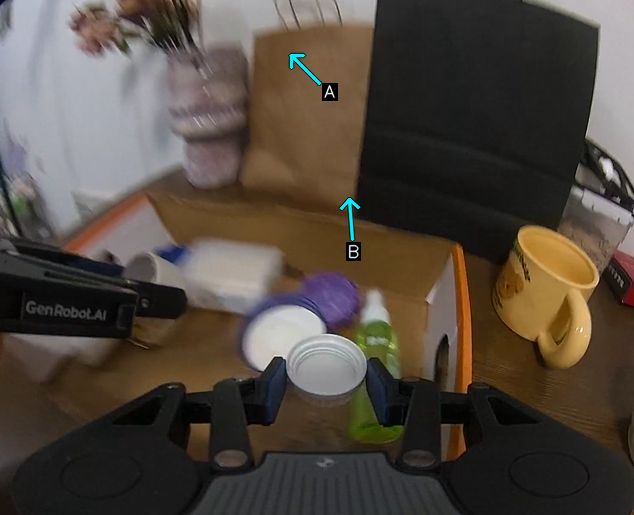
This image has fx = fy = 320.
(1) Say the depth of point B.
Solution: 0.43 metres.
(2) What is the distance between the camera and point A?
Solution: 0.39 metres.
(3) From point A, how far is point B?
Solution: 0.23 metres.
